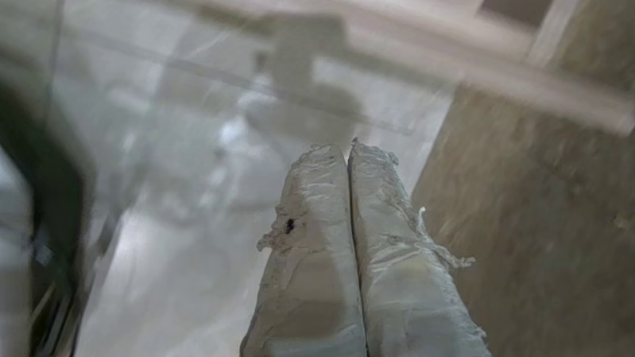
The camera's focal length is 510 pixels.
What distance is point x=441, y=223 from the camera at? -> 27.8 in
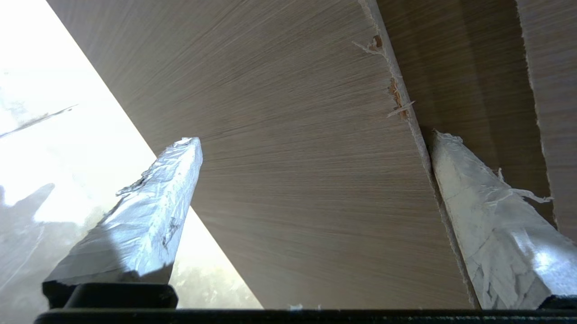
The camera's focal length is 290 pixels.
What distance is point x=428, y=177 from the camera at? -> 4.9 in
